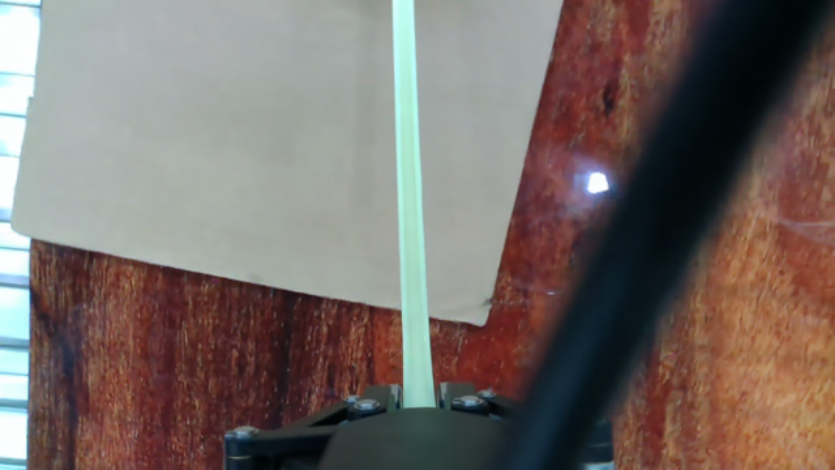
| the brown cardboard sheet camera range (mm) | 344 |
